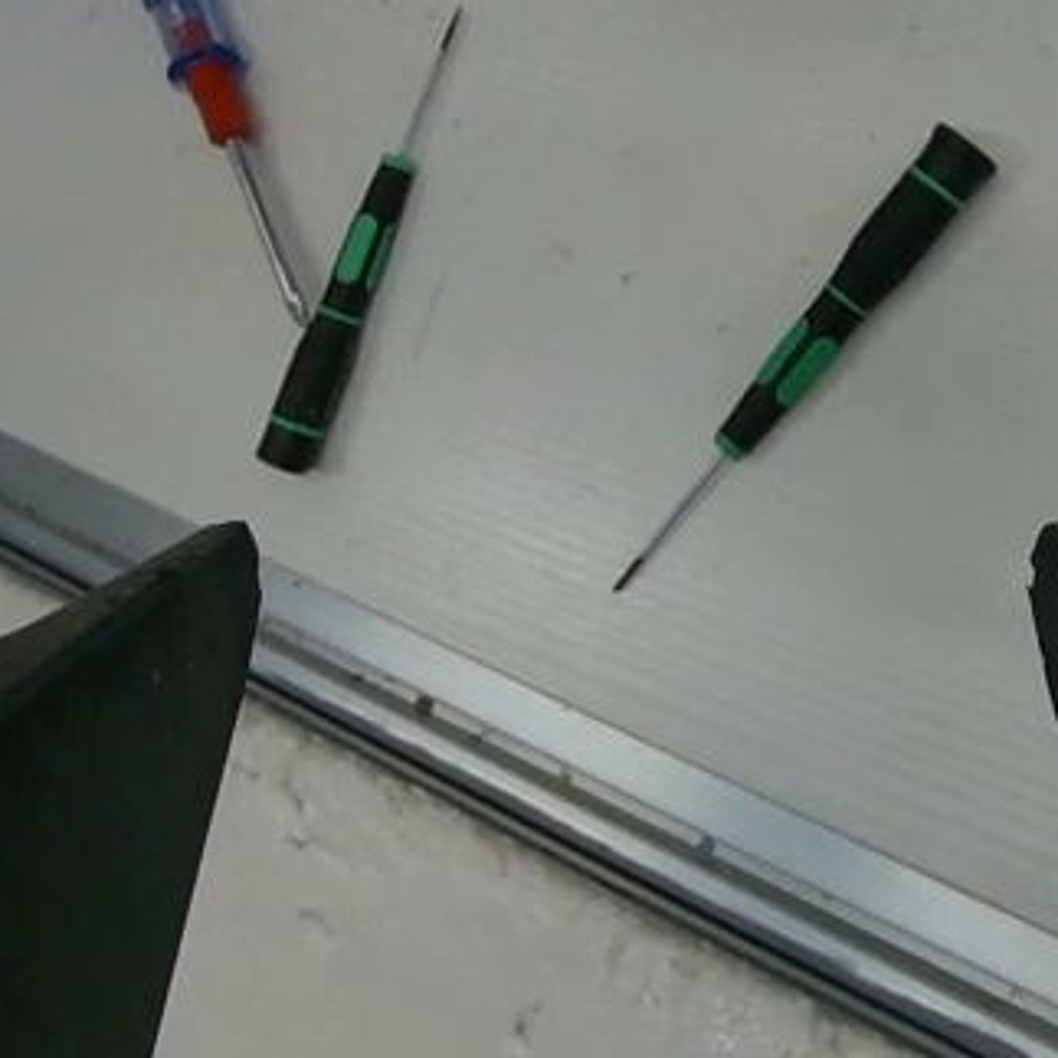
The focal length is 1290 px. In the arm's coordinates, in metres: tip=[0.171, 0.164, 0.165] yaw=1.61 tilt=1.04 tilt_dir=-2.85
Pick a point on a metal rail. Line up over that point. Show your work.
Metal rail: at (673, 764)
Going straight down, the gripper lands at: (940, 556)
Error right in the picture ≈ -0.071 m
Error up in the picture ≈ -0.052 m
Picture right, in the arm's axes = (cos(yaw), sin(yaw)) = (cos(1.61), sin(1.61)) = (-0.039, 0.999)
Picture up, in the arm's axes = (-sin(yaw), cos(yaw)) = (-0.999, -0.039)
Move = error right * picture right + error up * picture up = -0.071 * (-0.039, 0.999) + (-0.052) * (-0.999, -0.039) = (0.055, -0.069) m
New position = tip + move = (0.171, 0.164) + (0.055, -0.069) = (0.226, 0.095) m
Distance to move = sqrt(0.055^2 + (-0.069)^2) = 0.088 m
Lined up before moving (within 0.02 m)? 0.088 >= 0.02, so no
